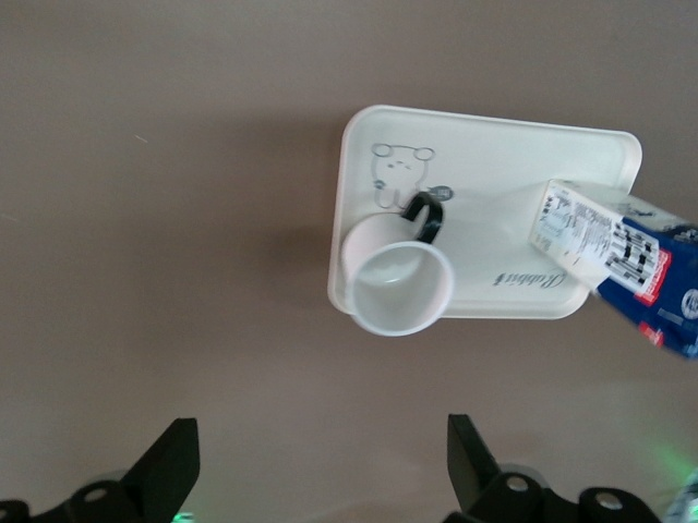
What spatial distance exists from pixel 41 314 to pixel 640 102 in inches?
25.03

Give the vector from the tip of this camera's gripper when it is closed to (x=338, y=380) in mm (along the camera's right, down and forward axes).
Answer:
(-7, 79, 353)

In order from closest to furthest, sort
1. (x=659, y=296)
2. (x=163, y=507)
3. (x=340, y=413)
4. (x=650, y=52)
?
(x=163, y=507), (x=659, y=296), (x=650, y=52), (x=340, y=413)

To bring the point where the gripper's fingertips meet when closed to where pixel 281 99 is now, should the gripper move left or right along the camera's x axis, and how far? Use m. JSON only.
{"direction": "left", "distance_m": 0.052}

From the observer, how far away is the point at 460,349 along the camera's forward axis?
1.706ft

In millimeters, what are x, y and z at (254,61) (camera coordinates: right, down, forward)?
(-82, -172, 352)

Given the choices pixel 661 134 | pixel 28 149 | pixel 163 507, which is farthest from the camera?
pixel 661 134

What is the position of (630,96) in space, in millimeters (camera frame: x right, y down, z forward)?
(269, -164, 404)

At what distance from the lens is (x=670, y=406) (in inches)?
24.41

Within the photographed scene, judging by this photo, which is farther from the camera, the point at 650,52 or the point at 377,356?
the point at 377,356

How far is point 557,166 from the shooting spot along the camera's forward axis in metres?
0.42

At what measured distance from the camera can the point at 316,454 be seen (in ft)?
1.87

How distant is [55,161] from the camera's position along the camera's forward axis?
1.204ft

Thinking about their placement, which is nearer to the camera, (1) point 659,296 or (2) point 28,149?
(1) point 659,296

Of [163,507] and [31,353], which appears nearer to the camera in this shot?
[163,507]

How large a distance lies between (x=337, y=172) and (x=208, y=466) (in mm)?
424

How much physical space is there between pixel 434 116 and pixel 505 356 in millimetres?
316

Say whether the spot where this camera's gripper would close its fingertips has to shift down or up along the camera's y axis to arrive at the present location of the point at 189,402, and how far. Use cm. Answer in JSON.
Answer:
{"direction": "down", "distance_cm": 10.2}

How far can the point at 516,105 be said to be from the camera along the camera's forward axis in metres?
0.40

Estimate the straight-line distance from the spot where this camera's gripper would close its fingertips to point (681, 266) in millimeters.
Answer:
283

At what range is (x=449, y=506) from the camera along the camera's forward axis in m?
0.66

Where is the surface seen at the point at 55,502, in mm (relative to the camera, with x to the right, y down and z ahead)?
(-389, 310, 548)

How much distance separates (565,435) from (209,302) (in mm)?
538

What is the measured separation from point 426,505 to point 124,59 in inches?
27.28

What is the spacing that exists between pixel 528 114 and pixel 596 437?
503mm

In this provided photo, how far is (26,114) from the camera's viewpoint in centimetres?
34.9

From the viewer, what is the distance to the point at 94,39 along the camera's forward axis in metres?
0.33
